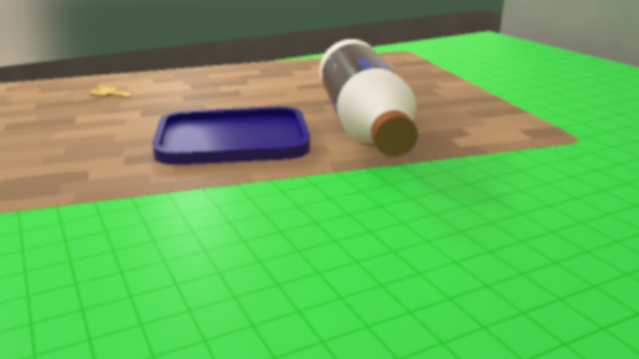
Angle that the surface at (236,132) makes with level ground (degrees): 0°
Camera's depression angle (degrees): 26°
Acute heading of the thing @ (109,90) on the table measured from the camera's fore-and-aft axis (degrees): 68°
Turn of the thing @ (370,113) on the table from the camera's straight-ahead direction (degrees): 8°
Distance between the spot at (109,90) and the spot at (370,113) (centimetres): 30.5 centimetres
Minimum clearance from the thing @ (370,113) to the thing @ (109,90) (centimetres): 19.2 centimetres
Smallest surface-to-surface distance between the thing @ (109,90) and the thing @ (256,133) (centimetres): 9.5 centimetres
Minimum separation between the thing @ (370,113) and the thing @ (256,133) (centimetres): 2.6 centimetres
